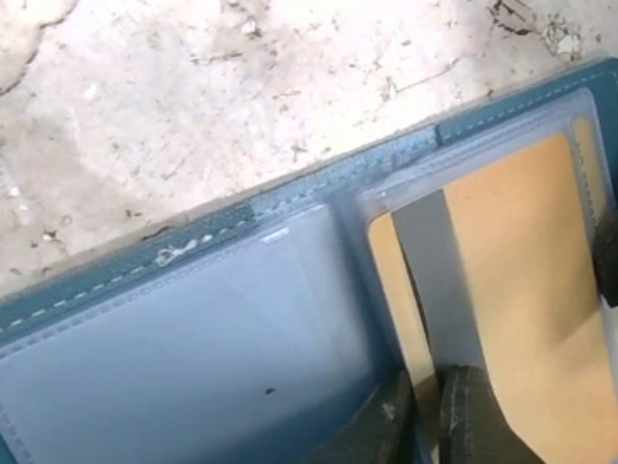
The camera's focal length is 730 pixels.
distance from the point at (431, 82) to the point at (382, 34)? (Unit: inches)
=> 0.6 in
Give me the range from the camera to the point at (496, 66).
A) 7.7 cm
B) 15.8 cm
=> B)
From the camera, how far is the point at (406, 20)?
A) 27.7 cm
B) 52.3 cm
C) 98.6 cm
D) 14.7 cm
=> D)
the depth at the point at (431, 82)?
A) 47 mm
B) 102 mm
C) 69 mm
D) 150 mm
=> D)
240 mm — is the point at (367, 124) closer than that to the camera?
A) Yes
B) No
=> A)
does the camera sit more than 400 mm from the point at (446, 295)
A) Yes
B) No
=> B)
